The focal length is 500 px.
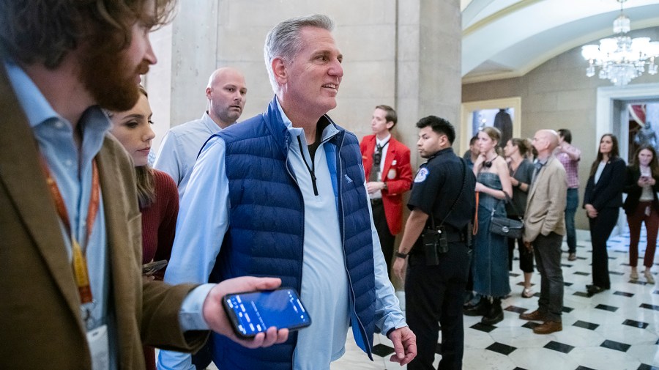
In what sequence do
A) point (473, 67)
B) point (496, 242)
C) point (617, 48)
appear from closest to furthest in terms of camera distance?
point (496, 242) < point (617, 48) < point (473, 67)

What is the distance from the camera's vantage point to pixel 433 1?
5078mm

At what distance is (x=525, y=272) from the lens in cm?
548

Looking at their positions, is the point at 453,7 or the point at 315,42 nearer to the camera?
the point at 315,42

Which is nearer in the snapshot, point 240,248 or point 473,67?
point 240,248

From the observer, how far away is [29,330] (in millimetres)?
691

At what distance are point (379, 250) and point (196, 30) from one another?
4144 millimetres

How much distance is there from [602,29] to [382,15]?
7748mm

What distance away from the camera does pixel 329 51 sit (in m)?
1.73

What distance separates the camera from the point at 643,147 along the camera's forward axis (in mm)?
6785

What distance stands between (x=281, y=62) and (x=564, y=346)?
3591mm

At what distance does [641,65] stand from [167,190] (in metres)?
10.3

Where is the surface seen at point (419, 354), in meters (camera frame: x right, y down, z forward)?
(0.55, 1.04, 3.03)

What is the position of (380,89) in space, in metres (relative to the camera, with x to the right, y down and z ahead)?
(0.51, -0.96, 4.98)

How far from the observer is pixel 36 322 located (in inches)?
27.4

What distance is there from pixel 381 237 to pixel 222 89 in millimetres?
2343

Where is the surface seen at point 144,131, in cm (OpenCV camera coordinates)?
(-69, -20, 185)

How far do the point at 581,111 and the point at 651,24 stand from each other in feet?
7.03

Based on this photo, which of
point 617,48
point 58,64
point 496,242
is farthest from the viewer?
point 617,48

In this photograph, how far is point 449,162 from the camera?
315 cm

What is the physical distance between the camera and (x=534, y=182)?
4656 mm

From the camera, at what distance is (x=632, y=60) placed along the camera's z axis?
911 cm

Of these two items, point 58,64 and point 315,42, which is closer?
point 58,64
